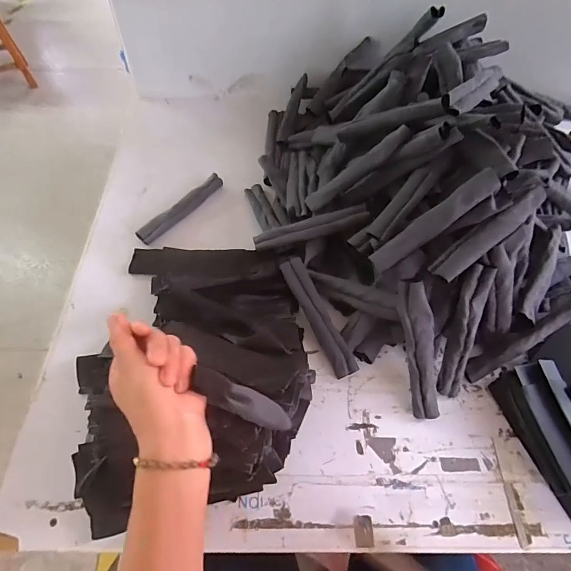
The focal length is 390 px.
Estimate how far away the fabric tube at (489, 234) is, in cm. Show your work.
Edge pixels: (436, 275), (544, 190)
True span ≈ 17.8 cm
Span in pixels = √((544 − 436)² + (275 − 190)²) = 137 px
Depth = focal length × true span / span in pixels = 390 × 17.8 / 137 = 50.7 cm
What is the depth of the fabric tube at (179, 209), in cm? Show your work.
Edge pixels: (139, 240), (221, 178)
True span ≈ 18.2 cm
Span in pixels = √((221 − 139)² + (240 − 178)²) = 103 px
Depth = focal length × true span / span in pixels = 390 × 18.2 / 103 = 68.9 cm
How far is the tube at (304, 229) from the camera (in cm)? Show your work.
Edge pixels: (254, 243), (369, 213)
True span ≈ 18.9 cm
Span in pixels = √((369 − 254)² + (243 − 213)²) = 119 px
Depth = focal length × true span / span in pixels = 390 × 18.9 / 119 = 61.9 cm
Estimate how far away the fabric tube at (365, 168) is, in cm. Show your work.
Edge pixels: (308, 206), (410, 131)
True span ≈ 19.4 cm
Span in pixels = √((410 − 308)² + (206 − 131)²) = 127 px
Depth = focal length × true span / span in pixels = 390 × 19.4 / 127 = 59.6 cm
